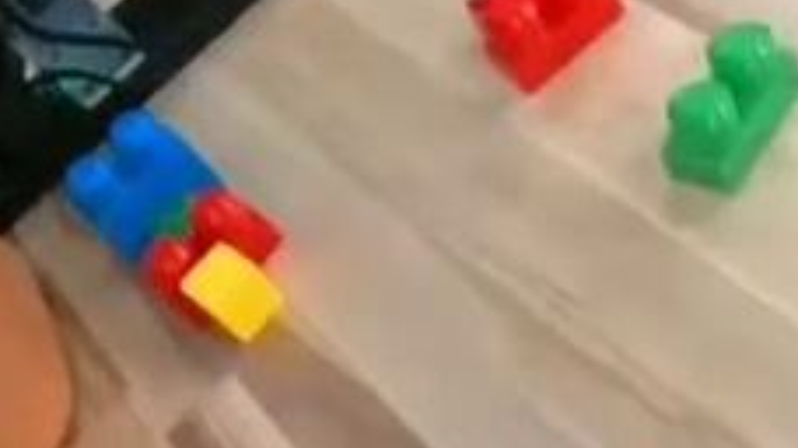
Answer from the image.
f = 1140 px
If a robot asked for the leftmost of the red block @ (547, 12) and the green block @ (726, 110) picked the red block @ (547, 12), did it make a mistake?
no

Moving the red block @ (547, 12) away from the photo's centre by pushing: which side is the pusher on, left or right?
left

